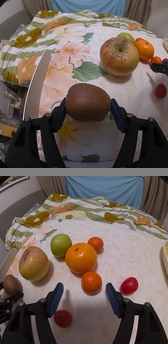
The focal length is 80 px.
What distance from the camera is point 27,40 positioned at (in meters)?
0.547

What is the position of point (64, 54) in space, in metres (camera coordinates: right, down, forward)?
(-0.050, -0.072, 0.182)

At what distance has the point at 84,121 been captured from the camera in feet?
0.320

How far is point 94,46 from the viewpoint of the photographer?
0.622 ft

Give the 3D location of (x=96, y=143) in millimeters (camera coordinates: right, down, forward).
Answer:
(17, 92, 96)

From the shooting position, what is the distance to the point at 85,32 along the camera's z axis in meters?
0.229

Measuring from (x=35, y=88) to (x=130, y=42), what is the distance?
0.592 ft

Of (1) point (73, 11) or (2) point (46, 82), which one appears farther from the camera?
(1) point (73, 11)

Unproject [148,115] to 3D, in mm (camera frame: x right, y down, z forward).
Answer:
(121, 62, 106)

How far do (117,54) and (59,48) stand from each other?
15.4 centimetres

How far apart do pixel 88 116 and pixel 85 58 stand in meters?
0.126

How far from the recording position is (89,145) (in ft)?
0.313

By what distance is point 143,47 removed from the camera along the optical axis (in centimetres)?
13.5

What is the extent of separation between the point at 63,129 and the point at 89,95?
75 millimetres

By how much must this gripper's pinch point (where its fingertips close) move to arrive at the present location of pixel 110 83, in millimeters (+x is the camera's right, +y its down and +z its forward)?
(39, -28, 10)

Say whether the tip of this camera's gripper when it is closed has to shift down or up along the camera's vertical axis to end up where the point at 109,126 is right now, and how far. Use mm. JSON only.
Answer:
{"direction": "down", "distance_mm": 42}

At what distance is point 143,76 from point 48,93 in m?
0.203

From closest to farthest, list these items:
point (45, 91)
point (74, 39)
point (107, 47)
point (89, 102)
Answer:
point (89, 102)
point (107, 47)
point (45, 91)
point (74, 39)

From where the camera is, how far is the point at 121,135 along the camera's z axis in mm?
97

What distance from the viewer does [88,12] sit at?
77.8 cm

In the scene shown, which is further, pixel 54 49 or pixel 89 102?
pixel 54 49

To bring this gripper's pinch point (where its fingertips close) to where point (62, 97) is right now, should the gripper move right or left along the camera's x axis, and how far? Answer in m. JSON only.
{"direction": "left", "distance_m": 0.048}

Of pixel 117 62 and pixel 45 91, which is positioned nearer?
pixel 117 62

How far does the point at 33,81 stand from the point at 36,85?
0.040ft

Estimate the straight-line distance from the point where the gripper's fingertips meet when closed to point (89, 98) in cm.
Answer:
4.4

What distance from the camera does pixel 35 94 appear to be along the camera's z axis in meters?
0.115

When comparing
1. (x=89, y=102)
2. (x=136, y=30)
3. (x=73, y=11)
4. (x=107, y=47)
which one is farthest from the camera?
(x=73, y=11)
